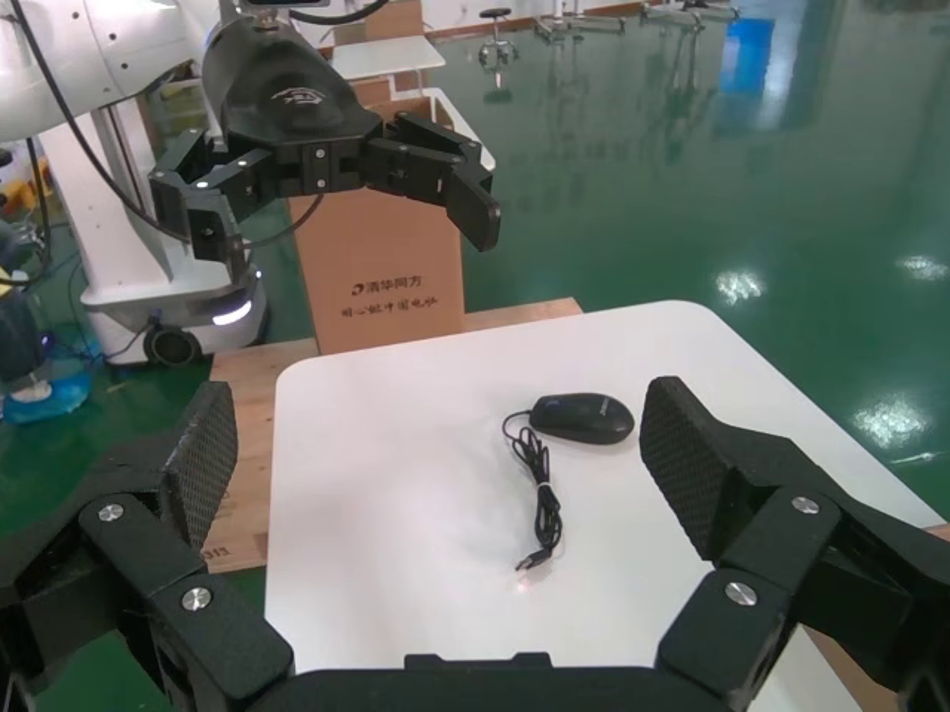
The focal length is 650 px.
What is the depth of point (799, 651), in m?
0.475
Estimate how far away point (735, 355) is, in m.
0.797
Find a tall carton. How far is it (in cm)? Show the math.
Location: (380, 267)
Edges: (305, 278), (460, 253)
Span in the image = sqrt((460 - 305)^2 + (278 - 253)^2) = 157 px
Actual span: about 39.6 cm
Distance from the camera = focal length * actual span / span in the image = 650 * 39.6 / 157 = 163.9 cm
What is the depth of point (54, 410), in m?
2.298
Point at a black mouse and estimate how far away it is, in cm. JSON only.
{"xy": [581, 419], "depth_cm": 68.2}
